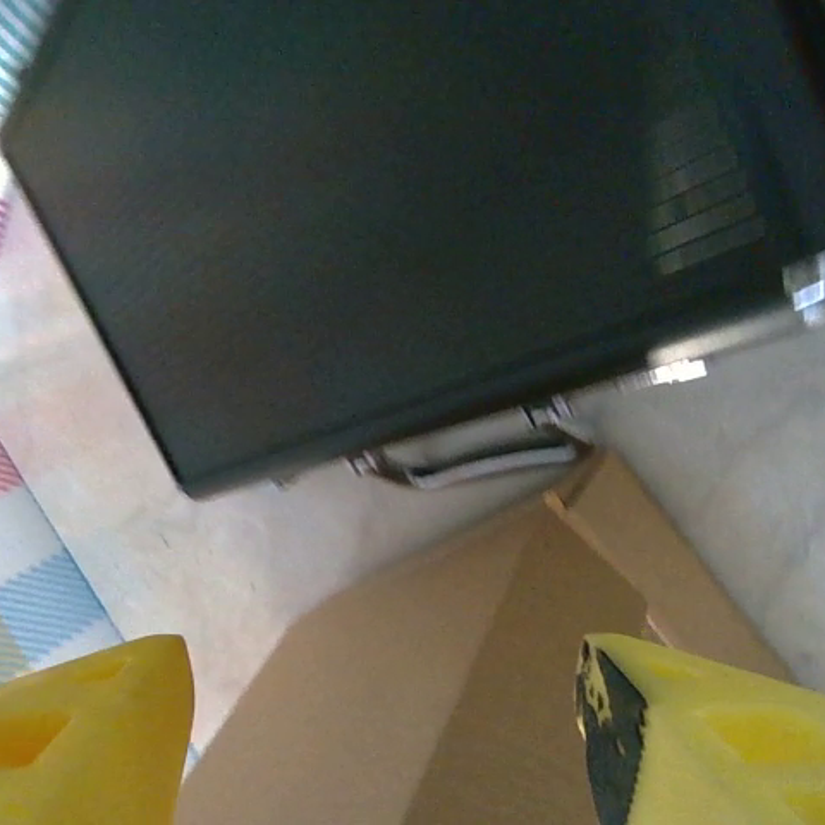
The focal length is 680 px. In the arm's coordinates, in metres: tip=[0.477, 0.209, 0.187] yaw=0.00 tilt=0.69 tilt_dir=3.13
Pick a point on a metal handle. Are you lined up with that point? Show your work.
Metal handle: at (554, 447)
Where the gripper would land, going straight down: (726, 342)
Gap right in the image ≈ -0.050 m
Gap up in the image ≈ -0.050 m
Image right, in the arm's axes = (cos(yaw), sin(yaw)) = (cos(0.00), sin(0.00)) = (1.000, 0.000)
Image up, in the arm's axes = (-sin(yaw), cos(yaw)) = (0.000, 1.000)
Move = gap right × image right + gap up × image up = -0.050 × (1.000, 0.000) + (-0.050) × (0.000, 1.000) = (-0.050, -0.050) m
Goal = tip + move = (0.477, 0.209) + (-0.050, -0.050) = (0.427, 0.159) m
Length of the move = √((-0.050)² + (-0.050)²) = 0.071 m
Lined up (within 0.02 m)? 0.071 ≥ 0.02, so no
